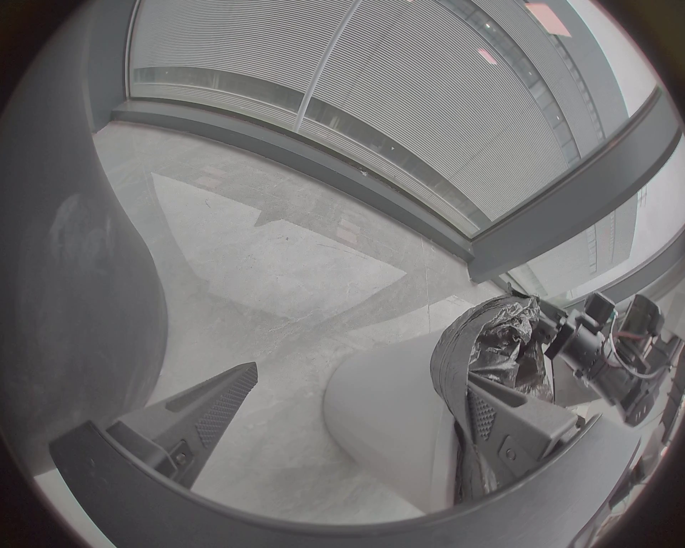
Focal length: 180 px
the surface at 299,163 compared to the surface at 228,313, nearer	The surface at 228,313.
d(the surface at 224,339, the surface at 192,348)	4.8 cm.
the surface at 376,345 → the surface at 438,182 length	49.3 cm.
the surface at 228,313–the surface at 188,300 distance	6.4 cm.
